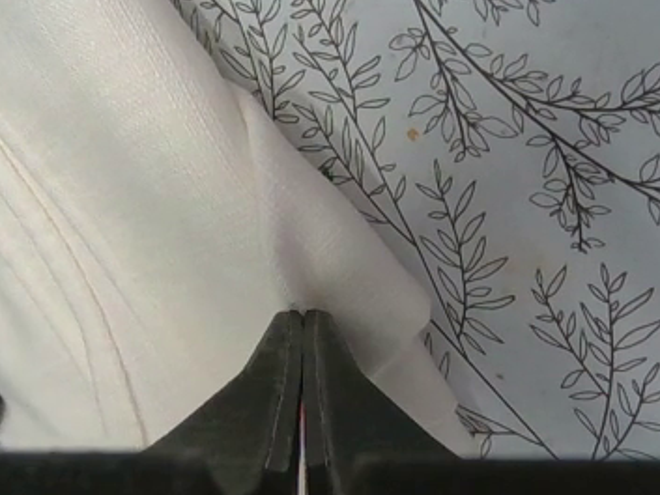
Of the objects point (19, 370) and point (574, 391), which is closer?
point (574, 391)

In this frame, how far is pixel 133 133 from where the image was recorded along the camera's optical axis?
0.151 metres

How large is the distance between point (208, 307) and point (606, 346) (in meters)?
0.085

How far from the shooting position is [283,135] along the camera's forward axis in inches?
6.02

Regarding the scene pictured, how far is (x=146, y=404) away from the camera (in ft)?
0.648

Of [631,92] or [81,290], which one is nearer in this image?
[631,92]

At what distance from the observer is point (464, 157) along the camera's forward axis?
137mm

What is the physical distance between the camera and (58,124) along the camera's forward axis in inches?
6.37

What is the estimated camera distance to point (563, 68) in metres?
0.123

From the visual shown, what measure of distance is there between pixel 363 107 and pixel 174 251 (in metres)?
0.054

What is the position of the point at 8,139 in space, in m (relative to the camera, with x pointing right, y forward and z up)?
(-0.077, 0.173, 0.026)

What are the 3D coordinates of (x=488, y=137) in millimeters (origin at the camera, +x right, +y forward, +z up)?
(29, 133, 20)

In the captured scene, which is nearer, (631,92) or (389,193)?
(631,92)

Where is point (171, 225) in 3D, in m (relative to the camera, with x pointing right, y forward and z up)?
(-0.034, 0.159, 0.005)

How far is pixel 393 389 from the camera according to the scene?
157 millimetres

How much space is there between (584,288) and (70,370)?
0.465 ft

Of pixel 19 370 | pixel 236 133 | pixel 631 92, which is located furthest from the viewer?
pixel 19 370

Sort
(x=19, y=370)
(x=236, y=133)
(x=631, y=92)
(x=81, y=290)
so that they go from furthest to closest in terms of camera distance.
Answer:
1. (x=19, y=370)
2. (x=81, y=290)
3. (x=236, y=133)
4. (x=631, y=92)

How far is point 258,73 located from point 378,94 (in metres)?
0.027

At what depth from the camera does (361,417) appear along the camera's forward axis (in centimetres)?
9.0

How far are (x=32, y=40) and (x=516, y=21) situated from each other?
10.0cm

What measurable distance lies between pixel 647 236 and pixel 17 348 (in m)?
0.174

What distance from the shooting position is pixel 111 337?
19.0cm
